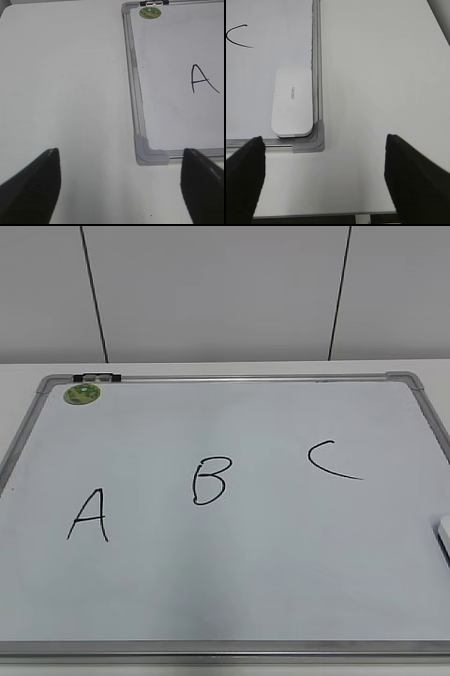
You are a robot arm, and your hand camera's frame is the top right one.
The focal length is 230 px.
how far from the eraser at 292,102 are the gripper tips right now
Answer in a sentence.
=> The eraser at 292,102 is located 26.2 cm from the end effector's fingertips.
